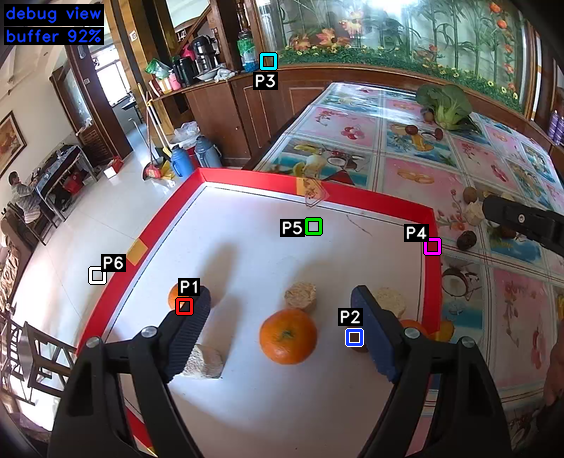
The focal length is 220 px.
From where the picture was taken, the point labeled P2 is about 11.3 cm away.
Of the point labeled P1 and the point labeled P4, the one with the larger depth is the point labeled P4.
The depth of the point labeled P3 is 105.8 cm.
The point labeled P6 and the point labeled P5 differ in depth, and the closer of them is the point labeled P5.
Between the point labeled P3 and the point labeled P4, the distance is 144.0 cm.
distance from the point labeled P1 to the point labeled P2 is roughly 9.6 cm
